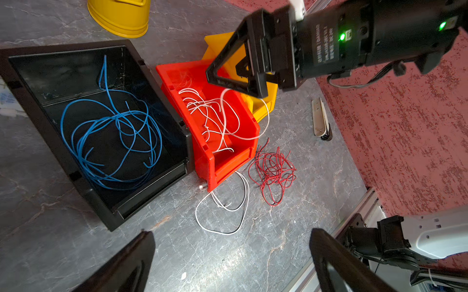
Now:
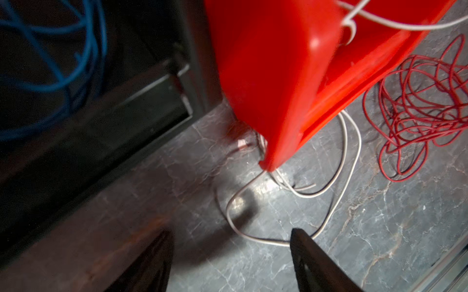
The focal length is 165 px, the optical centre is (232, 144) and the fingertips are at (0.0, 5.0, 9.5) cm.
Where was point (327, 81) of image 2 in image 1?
[221, 165]
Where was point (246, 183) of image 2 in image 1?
[203, 203]
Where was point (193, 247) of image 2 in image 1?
[180, 231]
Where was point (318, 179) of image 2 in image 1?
[235, 203]
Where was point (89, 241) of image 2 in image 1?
[141, 224]
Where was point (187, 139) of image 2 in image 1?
[180, 185]
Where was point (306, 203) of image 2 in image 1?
[230, 214]
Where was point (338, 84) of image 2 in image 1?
[227, 164]
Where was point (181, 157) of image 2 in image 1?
[177, 191]
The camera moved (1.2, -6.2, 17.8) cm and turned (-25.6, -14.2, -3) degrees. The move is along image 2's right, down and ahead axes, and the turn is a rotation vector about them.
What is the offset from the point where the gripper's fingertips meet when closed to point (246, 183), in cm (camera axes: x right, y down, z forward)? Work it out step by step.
Same point in image 1: (203, 203)
Lens distortion: small, but non-square pixels can throw off triangulation
Depth ≈ 11.2 cm
Right of the camera ≈ 1.0 cm
Down from the camera ≈ 2.5 cm
Offset = (right, down, depth) - fingertips = (1.0, 2.5, 11.2) - (0.0, 5.0, 9.5) = (1.0, -2.5, 1.7) cm
Between the fingers? no
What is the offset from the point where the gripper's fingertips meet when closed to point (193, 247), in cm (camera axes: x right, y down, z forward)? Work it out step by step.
Same point in image 1: (180, 231)
Lens distortion: small
Corrected for the turn = (180, 231) rotated by (25.6, 14.2, 3) degrees = (224, 147)
Shift in y = 147 - 247 = -100 px
Pixels from centre = 147 - 144 = 3 px
Depth = (focal length · move down - pixels from centre · move ahead) / shift = (165 · (-6.2) - 3 · 17.8) / (-100) = (-1023 - 53.4) / (-100) = -1076.4 / (-100) = 10.8 cm
Right of the camera ≈ -2.5 cm
Down from the camera ≈ 6.4 cm
Offset = (right, down, depth) - fingertips = (-2.5, 6.4, 10.8) - (0.0, 5.0, 9.5) = (-2.5, 1.4, 1.3) cm
Between the fingers? maybe
